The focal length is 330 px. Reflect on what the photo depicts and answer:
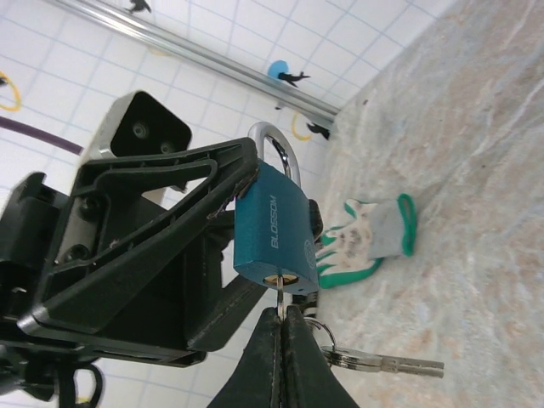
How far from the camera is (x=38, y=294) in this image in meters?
0.102

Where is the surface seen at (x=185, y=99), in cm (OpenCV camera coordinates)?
(-20.0, -23.6, 74.2)

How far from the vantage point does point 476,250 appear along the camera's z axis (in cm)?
27.3

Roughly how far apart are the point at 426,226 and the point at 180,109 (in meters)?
0.585

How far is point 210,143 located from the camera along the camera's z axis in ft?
2.438

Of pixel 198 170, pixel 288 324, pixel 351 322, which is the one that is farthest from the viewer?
pixel 351 322

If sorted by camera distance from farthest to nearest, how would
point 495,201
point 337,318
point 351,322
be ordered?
point 337,318
point 351,322
point 495,201

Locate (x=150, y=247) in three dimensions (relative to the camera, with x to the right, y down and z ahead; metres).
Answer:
(-0.038, 0.013, 0.101)

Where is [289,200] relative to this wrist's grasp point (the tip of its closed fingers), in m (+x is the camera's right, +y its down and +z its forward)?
(0.003, -0.036, 0.014)

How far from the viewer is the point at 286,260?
9.7cm

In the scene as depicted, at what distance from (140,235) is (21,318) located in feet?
0.143

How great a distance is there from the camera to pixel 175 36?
2.381 ft

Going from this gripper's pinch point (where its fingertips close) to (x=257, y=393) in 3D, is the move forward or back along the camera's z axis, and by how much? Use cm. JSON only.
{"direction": "back", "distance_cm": 3.9}

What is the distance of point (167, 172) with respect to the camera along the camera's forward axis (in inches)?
4.68

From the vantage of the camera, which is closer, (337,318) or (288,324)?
(288,324)

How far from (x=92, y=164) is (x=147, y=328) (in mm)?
69

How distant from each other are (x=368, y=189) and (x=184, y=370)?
492mm

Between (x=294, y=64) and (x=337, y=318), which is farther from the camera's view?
(x=294, y=64)

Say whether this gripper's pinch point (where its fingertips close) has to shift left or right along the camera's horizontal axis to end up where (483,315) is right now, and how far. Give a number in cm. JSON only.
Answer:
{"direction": "right", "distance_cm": 15.4}

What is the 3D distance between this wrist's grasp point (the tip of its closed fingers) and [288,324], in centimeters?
1.4

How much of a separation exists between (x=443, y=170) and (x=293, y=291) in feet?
0.983

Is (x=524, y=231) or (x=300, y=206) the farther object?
(x=524, y=231)

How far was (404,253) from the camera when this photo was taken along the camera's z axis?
0.343 m

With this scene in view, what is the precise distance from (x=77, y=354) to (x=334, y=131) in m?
0.690

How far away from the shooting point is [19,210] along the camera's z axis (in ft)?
0.395

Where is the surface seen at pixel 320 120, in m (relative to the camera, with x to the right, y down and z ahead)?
(0.113, -0.208, 0.821)

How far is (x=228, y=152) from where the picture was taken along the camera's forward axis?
10.9 centimetres
